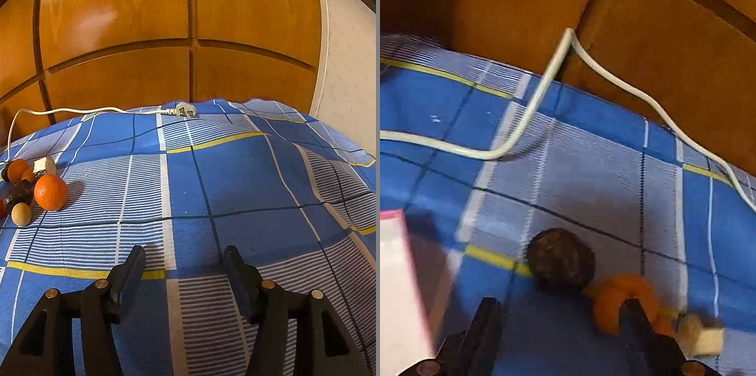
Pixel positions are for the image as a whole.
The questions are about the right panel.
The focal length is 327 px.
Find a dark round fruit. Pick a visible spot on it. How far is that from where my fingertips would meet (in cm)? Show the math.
Where the fingertips would meet: pixel (559, 305), depth ≈ 13.1 cm
Dark round fruit: pixel (561, 258), depth ≈ 19.7 cm
Ahead = object depth - fingertip depth = 19.7 - 13.1 = 6.6 cm
Right of the fingertips ≈ 0.1 cm
Down from the fingertips ≈ -1.1 cm
Straight-line distance = √(ahead² + right² + down²) = √(6.6² + 0.1² + (-1.1)²) = 6.7 cm
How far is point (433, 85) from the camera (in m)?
0.26
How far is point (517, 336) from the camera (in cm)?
18.3
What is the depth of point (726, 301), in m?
0.26
